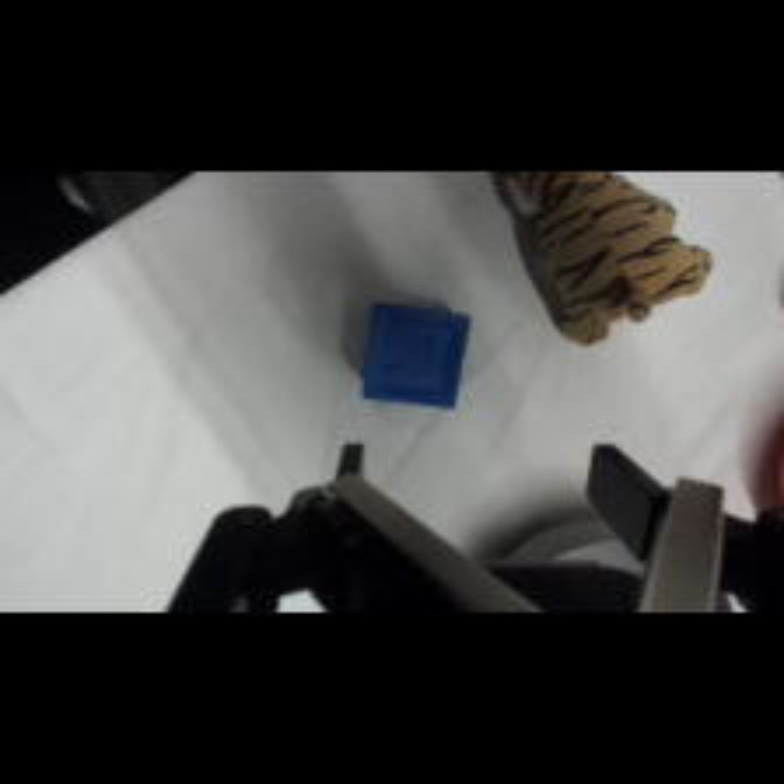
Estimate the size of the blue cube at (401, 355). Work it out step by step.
Real span: about 5.7 cm
Edge pixels: (367, 351), (464, 363)
Apparent span = sqrt((464 - 367)^2 + (363 - 351)^2) = 98 px
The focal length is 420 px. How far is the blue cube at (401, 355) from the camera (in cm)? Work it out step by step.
Depth = focal length * real span / apparent span = 420 * 5.7 / 98 = 24.4 cm
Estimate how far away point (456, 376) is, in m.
0.250
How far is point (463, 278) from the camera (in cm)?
28.4
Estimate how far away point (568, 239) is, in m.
0.234
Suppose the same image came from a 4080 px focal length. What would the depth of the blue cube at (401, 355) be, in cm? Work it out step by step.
Depth = focal length * real span / apparent span = 4080 * 5.7 / 98 = 237.3 cm
